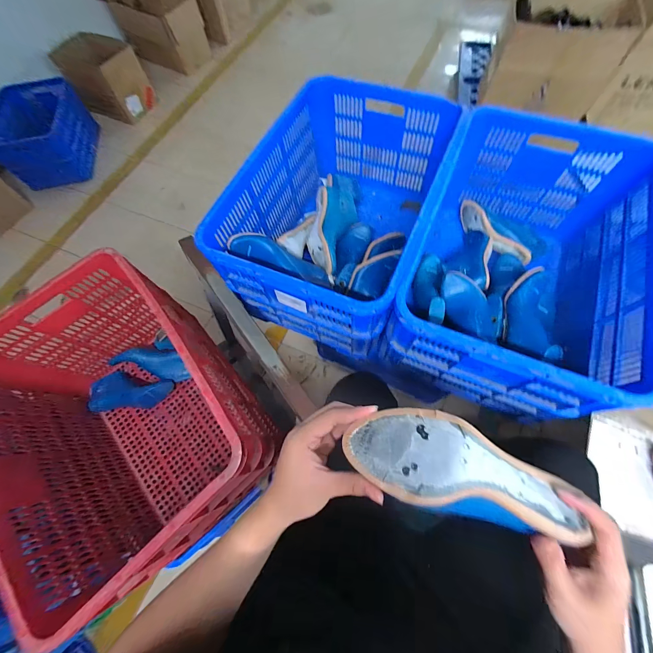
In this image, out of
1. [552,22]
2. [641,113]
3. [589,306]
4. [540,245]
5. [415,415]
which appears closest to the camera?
[415,415]

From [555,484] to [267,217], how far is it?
800 mm

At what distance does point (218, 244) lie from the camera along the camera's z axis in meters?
0.660

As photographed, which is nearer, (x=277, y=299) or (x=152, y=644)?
(x=152, y=644)

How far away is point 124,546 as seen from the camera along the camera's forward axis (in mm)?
716

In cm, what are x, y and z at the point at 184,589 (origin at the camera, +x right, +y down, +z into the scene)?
(-16.1, 29.7, 33.5)

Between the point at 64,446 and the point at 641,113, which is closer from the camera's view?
the point at 64,446

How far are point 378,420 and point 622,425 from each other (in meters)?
0.559

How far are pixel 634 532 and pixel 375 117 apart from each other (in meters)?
1.061

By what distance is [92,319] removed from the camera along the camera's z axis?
80.9cm

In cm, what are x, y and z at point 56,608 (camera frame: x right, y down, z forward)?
(-49.3, 51.5, 54.1)

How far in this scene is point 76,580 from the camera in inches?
22.86

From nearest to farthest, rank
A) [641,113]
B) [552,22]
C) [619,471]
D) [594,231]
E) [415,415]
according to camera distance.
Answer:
[415,415]
[619,471]
[594,231]
[552,22]
[641,113]

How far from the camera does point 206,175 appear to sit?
1.911m

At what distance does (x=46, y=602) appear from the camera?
52.7cm

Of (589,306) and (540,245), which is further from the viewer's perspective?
(540,245)

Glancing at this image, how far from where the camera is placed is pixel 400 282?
52.4 centimetres

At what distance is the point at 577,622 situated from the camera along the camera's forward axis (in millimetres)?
282

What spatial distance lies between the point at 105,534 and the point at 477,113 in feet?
4.397

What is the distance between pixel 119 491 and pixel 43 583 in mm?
277

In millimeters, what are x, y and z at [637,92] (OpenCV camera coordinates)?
(1643, -1236, 1565)

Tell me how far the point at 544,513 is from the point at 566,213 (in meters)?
0.880

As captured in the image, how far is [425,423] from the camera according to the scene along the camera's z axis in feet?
0.986
